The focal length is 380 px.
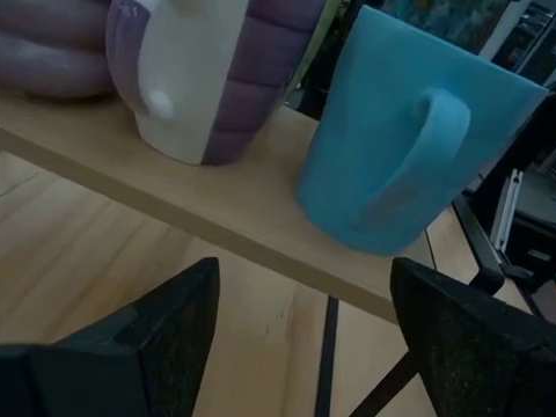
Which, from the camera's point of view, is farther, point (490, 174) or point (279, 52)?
point (490, 174)

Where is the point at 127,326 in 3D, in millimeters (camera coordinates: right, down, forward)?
(-26, 21, 65)

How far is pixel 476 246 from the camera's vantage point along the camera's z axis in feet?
0.533

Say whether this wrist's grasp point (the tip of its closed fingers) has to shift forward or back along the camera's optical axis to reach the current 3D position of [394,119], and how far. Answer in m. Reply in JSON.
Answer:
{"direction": "forward", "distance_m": 0.038}

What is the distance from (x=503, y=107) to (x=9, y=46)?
0.205m

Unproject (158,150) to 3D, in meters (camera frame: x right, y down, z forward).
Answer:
(-0.062, -0.030, 0.193)

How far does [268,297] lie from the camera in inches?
13.33

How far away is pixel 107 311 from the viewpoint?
0.880 ft

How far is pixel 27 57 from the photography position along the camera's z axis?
16.6 centimetres

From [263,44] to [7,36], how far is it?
0.111 m

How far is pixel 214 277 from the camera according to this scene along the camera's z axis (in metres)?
0.099

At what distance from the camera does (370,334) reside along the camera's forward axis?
0.350m

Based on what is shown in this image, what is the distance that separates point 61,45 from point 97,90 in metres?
0.029

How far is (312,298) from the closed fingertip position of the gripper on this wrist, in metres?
0.258

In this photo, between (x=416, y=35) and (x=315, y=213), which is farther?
(x=315, y=213)

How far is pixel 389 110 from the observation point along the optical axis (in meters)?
0.148

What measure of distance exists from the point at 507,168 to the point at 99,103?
66.9 cm

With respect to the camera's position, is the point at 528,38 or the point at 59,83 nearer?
the point at 59,83

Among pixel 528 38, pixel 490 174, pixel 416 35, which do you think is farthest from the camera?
pixel 528 38

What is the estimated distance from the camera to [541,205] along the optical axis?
313.7 cm

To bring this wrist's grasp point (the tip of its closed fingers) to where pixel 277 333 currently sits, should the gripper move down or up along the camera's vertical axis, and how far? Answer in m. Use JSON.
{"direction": "down", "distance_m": 0.083}

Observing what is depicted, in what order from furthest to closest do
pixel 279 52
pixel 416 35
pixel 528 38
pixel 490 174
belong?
pixel 528 38 > pixel 490 174 > pixel 279 52 > pixel 416 35

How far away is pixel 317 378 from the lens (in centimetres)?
29.1

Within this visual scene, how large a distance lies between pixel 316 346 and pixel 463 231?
0.184 m

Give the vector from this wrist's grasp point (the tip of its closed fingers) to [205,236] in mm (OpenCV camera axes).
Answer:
(-43, -7, 61)

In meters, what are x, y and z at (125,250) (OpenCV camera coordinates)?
(-0.129, 0.036, 0.316)

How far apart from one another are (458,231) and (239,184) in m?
0.110
